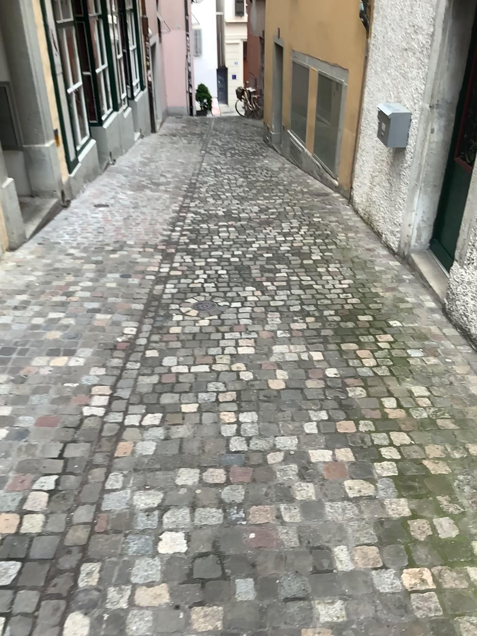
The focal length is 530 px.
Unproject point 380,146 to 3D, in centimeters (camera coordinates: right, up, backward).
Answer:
(126, 145, -468)

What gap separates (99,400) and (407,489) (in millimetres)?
1526

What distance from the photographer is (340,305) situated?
3775 mm

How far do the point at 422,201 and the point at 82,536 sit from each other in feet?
11.7

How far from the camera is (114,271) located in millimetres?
4344

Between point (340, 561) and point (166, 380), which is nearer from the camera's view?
point (340, 561)

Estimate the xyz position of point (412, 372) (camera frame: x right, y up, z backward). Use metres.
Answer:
(0.97, -0.34, -2.94)

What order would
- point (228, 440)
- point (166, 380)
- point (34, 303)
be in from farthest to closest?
point (34, 303) > point (166, 380) > point (228, 440)

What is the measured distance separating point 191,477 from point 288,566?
57 cm

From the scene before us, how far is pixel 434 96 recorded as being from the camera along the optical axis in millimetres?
3893

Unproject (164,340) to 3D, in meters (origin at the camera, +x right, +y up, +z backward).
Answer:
(-0.46, -0.18, -3.32)

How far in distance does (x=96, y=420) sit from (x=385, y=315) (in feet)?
6.72

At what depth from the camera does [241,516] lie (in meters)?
2.02

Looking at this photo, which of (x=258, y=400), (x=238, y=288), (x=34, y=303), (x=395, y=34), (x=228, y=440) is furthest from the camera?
(x=395, y=34)

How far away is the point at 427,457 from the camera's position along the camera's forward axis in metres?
2.29

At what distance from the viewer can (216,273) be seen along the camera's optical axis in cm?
436

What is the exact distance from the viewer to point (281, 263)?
4547 mm

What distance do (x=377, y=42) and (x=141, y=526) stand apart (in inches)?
173

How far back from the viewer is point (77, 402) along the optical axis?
268 cm

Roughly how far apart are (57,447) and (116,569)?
0.73 metres

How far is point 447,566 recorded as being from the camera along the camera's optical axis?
1.79m

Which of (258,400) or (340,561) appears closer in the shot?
(340,561)

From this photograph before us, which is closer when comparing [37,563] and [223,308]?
[37,563]
